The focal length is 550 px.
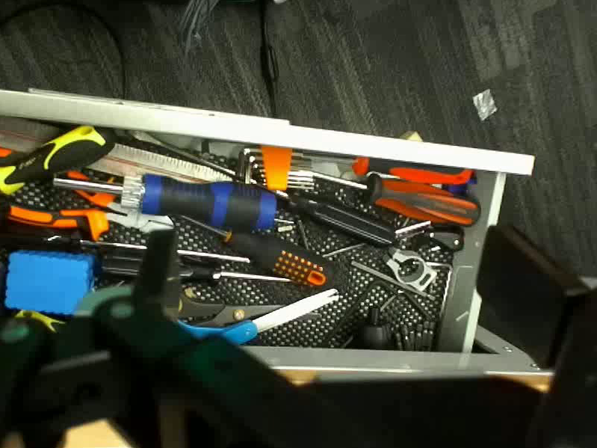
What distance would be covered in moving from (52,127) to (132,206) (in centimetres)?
9.4

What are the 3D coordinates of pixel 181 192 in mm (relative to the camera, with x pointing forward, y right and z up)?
(484, -105, 28)

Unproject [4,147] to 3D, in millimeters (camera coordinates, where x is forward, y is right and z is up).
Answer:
(452, -251, 65)

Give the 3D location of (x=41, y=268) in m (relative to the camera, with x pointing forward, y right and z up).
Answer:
(0.467, -0.227, -0.039)

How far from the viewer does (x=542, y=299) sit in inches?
4.99

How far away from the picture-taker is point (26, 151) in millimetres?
454

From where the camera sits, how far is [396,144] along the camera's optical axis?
50.5 centimetres

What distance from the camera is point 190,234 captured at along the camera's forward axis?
1.701 ft

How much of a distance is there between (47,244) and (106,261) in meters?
0.056

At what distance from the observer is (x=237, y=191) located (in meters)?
0.500

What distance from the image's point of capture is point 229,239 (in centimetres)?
52.5

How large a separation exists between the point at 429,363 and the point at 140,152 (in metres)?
0.346

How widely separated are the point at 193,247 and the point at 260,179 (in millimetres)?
92

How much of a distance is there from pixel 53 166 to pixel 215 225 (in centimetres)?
15.0

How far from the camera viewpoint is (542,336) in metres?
0.127

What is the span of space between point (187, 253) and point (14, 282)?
6.12 inches

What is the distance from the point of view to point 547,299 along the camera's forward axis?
0.125m

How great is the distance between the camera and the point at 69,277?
0.470 m
